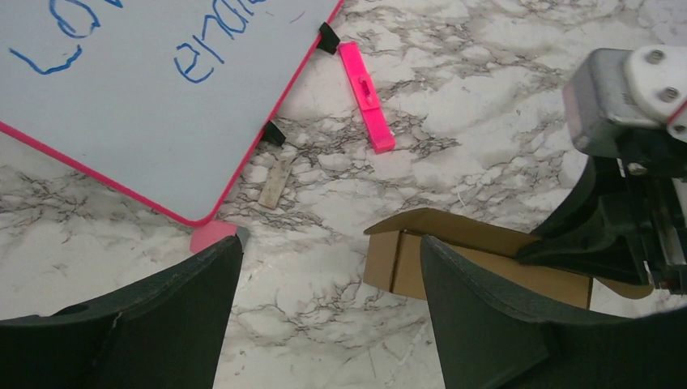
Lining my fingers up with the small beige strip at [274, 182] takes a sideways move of 7.3 cm to the left.
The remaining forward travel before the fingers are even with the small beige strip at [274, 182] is 18.7 cm.
